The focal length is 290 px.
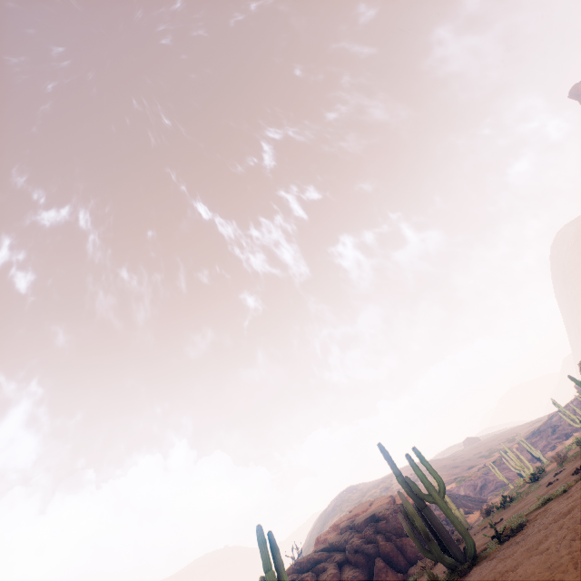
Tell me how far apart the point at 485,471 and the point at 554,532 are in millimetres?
64020

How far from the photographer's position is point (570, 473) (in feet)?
37.8

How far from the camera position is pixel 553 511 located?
24.6 ft

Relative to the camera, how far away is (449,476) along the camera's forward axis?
205 ft

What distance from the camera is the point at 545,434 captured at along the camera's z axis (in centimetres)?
5544

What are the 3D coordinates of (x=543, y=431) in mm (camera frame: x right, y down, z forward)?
(48819, 27258, 56094)

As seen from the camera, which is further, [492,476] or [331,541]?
[492,476]

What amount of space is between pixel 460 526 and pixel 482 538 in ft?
13.3

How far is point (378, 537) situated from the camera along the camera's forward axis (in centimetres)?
1786

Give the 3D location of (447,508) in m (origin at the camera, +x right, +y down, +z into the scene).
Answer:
(4.90, 6.83, 9.09)

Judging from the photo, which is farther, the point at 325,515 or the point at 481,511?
the point at 325,515

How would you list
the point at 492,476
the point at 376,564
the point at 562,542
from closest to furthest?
the point at 562,542 → the point at 376,564 → the point at 492,476

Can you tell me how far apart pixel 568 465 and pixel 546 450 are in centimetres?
5356

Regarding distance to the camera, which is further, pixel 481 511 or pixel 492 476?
pixel 492 476

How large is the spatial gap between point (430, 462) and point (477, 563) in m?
83.6

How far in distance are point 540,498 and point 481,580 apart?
5.99 metres

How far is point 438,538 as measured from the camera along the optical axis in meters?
9.27

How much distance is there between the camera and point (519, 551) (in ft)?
20.0

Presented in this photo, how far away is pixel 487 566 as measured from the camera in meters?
6.88

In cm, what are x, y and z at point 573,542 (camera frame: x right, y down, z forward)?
(423, 377, 434)

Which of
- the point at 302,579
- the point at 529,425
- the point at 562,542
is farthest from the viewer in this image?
the point at 529,425

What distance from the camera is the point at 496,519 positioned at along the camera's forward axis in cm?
1414

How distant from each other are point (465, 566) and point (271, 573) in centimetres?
547
